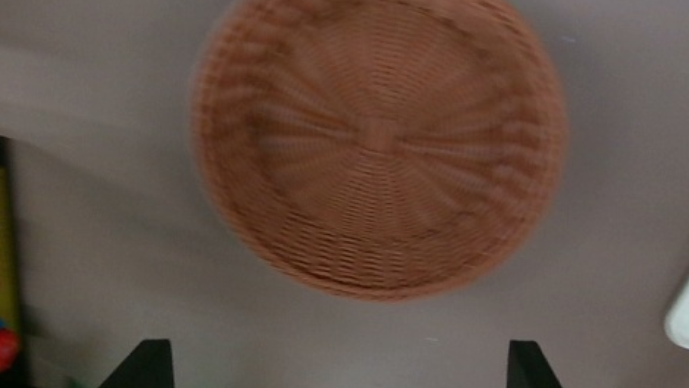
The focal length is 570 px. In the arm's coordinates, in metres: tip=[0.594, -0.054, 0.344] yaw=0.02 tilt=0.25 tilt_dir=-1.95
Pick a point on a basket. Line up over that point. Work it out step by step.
Basket: pixel (378, 128)
Going straight down, the gripper lands at: (409, 75)
Gap right in the picture: about -0.026 m
Gap up in the picture: about -0.046 m
Picture right, in the arm's axes = (cos(yaw), sin(yaw)) = (cos(0.02), sin(0.02)) = (1.000, 0.020)
Picture up, in the arm's axes = (-sin(yaw), cos(yaw)) = (-0.020, 1.000)
Move = gap right * picture right + gap up * picture up = -0.026 * (1.000, 0.020) + (-0.046) * (-0.020, 1.000) = (-0.025, -0.047) m
Goal = tip + move = (0.594, -0.054) + (-0.025, -0.047) = (0.569, -0.101) m
Length of the move = sqrt((-0.025)^2 + (-0.047)^2) = 0.053 m
Lined up before the move (within 0.02 m)? 0.053 >= 0.02, so no
